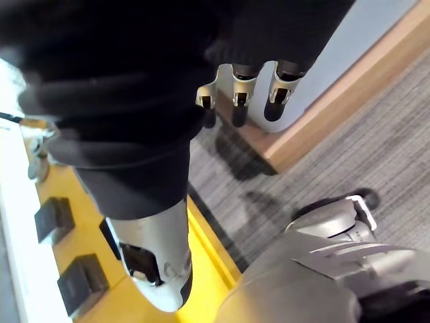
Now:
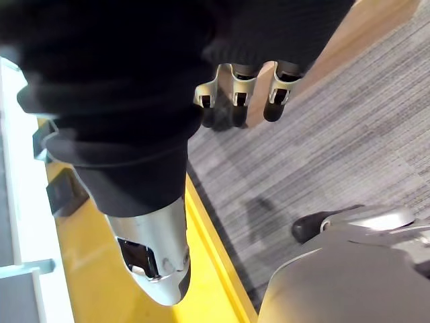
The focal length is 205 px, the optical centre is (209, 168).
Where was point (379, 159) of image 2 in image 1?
out of view
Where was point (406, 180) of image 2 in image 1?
out of view
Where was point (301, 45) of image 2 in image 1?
on the gripper
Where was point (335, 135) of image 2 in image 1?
[390, 178]
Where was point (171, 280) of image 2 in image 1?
on the gripper
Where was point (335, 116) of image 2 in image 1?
[384, 155]
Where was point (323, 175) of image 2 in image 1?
[387, 229]
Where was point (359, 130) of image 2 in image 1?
[418, 171]
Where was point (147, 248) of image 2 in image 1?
on the gripper
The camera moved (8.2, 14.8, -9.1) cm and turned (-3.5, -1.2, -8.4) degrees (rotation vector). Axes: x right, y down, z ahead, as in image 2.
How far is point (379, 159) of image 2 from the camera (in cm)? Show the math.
Match in image 1: out of view, so can't triangulate
Depth: about 50.7 cm
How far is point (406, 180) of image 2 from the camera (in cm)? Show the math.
Match in image 1: out of view, so can't triangulate
Depth: about 47.6 cm
